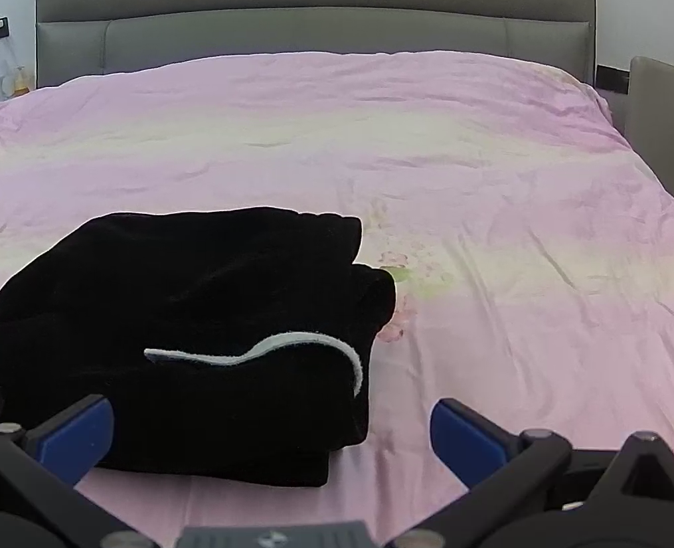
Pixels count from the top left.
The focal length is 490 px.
The spot at pixel column 32, row 44 is how far from the camera? I need it in mm. Leave out the unit. Answer: 1590
Between the spot at pixel column 405, row 395 and the spot at pixel column 447, row 3, which is nearer the lens? Answer: spot at pixel column 405, row 395
By what amount is the spot at pixel column 506, row 188 deeper than the spot at pixel column 250, row 502? I need it in mm. Leave out the unit. Answer: 467
Would you say the spot at pixel column 516, row 318 or the spot at pixel column 223, row 481 is farther from the camera? Answer: spot at pixel column 516, row 318
How far from the spot at pixel column 405, row 395 is the spot at pixel column 447, row 3? I need it in mm. Leave out the unit. Answer: 1397
